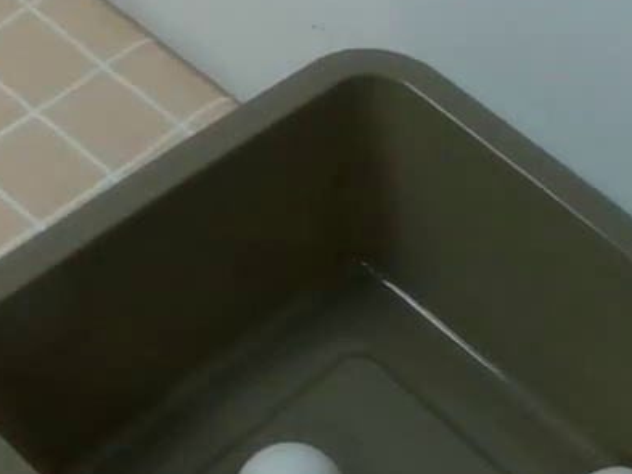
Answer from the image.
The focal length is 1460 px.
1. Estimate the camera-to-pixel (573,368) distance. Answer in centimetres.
Around 55.4 cm.
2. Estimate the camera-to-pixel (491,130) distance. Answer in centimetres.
Around 54.2 cm.
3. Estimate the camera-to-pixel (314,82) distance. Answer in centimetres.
Around 55.5 cm.
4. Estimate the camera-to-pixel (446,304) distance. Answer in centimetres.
Around 59.1 cm.
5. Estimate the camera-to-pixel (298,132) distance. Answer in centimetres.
Around 55.4 cm.
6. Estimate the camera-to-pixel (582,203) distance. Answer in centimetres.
Around 52.3 cm.
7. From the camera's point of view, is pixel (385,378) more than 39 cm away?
Yep.
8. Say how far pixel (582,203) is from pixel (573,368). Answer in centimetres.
Around 7.0 cm.
